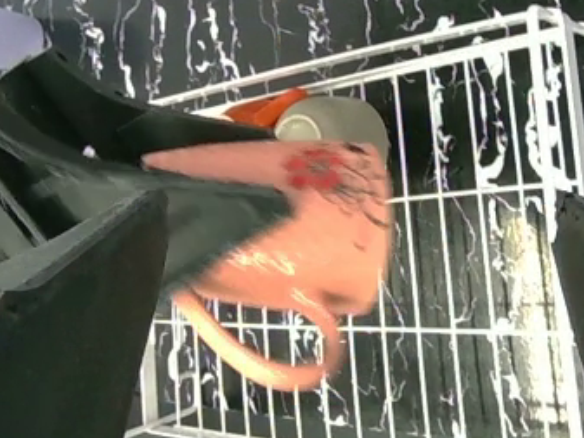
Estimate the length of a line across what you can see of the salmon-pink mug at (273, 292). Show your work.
Real span ≈ 9.9 cm
Edge pixels: (264, 140), (279, 387)
Apparent span = √((279 − 264)² + (387 − 140)²) = 247 px
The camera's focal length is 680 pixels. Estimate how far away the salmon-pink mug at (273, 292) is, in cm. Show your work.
Depth = focal length × real span / apparent span = 680 × 9.9 / 247 = 27.3 cm
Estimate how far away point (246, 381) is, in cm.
57.6
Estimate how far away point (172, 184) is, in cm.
24.9
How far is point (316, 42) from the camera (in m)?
0.546
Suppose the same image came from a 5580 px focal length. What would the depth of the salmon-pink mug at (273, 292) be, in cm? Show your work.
Depth = focal length × real span / apparent span = 5580 × 9.9 / 247 = 223.7 cm
